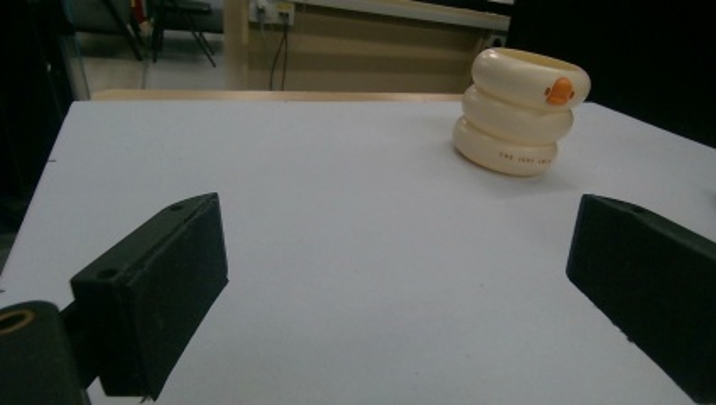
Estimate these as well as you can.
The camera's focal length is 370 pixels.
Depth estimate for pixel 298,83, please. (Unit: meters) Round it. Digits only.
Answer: 1.6
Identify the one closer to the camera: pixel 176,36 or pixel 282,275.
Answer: pixel 282,275
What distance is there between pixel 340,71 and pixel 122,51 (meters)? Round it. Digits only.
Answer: 2.4
